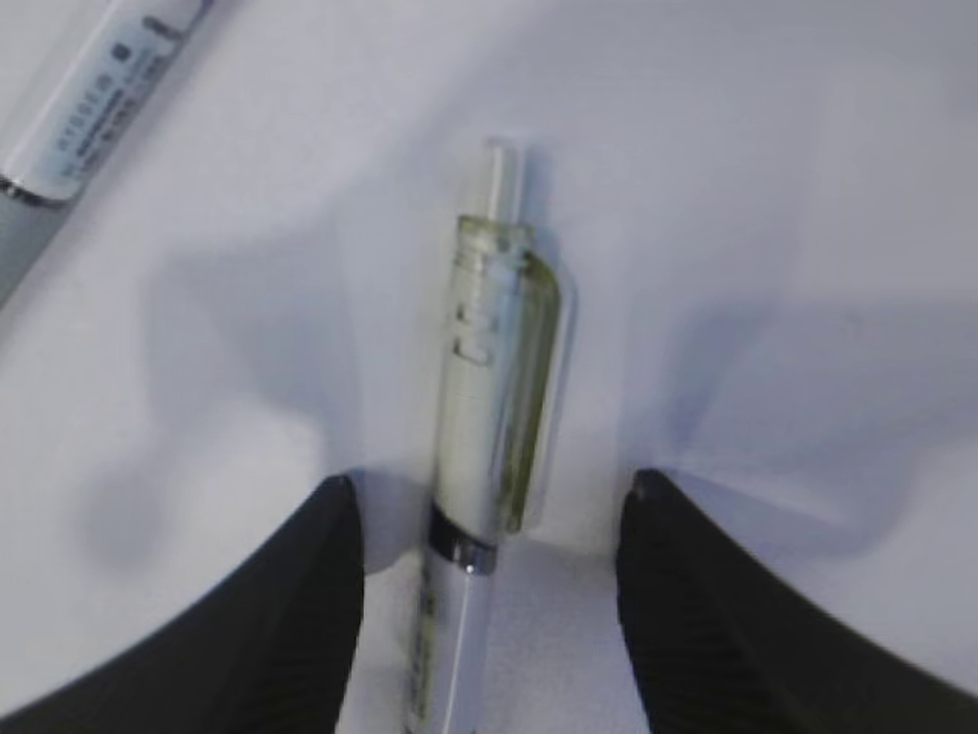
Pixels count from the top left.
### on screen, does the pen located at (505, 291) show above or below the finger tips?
Above.

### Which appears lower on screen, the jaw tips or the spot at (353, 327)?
The jaw tips.

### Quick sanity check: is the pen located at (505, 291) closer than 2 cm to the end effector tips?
No.

